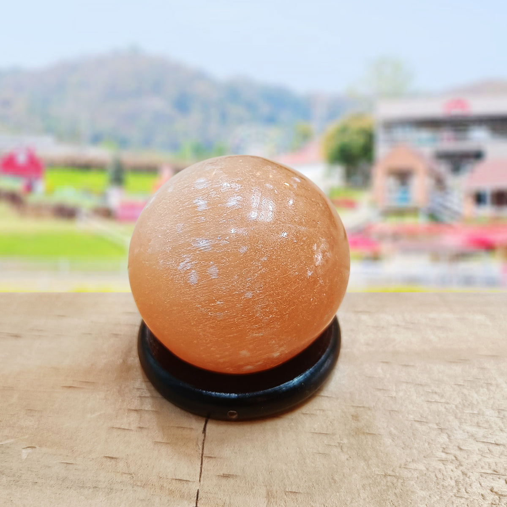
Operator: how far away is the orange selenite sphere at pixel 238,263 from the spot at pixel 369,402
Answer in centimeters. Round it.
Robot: 6cm.
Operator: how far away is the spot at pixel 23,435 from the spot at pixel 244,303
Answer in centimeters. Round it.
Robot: 8cm.
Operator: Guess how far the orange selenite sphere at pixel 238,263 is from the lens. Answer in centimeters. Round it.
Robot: 19cm.
